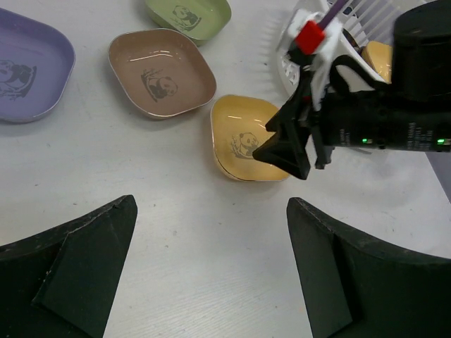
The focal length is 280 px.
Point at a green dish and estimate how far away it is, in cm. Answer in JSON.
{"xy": [199, 19], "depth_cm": 51.0}
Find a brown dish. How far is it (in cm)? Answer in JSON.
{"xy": [165, 75], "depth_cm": 43.5}
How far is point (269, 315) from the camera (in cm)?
37.4
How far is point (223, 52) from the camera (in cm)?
50.8
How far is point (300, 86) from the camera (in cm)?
26.7
